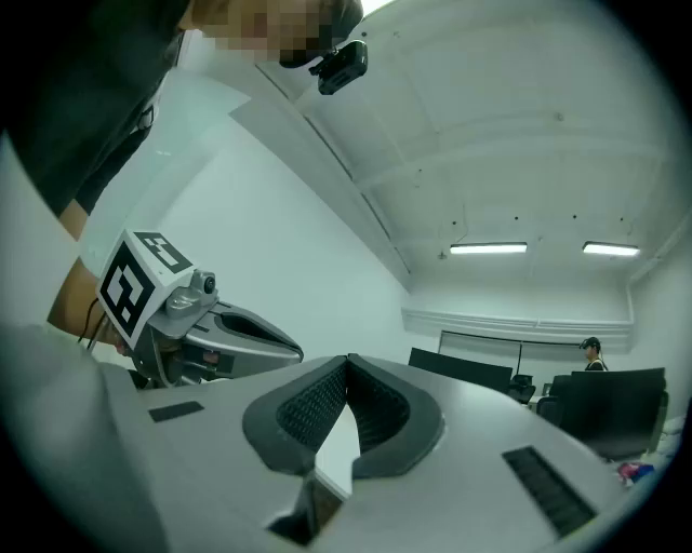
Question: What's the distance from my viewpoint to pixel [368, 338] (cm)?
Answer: ~249 cm.

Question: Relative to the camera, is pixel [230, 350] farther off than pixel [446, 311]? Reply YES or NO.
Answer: NO.

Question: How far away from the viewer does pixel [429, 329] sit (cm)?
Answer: ~340 cm.

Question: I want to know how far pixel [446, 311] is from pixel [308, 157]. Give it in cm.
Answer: ~371 cm.

